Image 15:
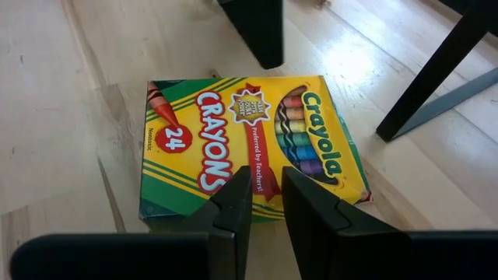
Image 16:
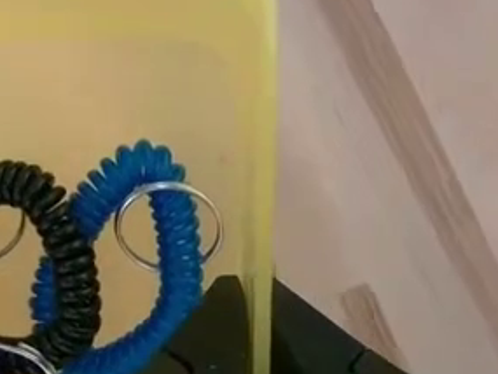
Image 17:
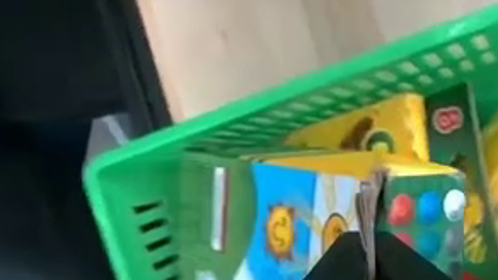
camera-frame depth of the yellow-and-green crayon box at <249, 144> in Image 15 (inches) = 5
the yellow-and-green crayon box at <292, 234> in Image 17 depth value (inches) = 6
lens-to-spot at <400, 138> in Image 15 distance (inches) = 6
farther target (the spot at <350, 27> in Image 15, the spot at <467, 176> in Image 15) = spot at <350, 27> in Image 15
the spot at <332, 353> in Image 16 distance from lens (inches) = 3
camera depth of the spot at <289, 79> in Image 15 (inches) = 6
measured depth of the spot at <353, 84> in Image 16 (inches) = 9
